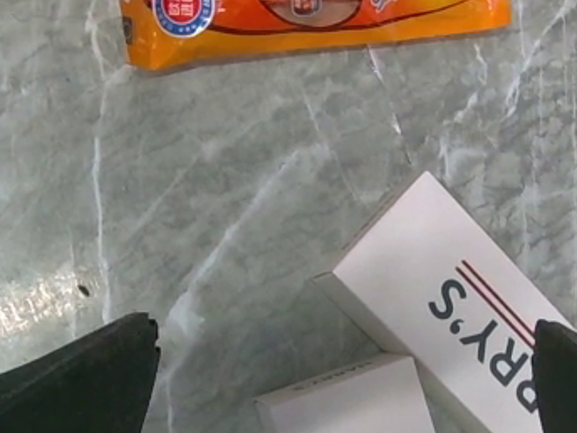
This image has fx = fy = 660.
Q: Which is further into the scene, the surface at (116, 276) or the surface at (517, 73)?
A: surface at (517, 73)
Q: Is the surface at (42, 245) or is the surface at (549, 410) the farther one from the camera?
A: surface at (42, 245)
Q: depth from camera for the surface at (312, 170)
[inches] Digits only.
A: 10.9
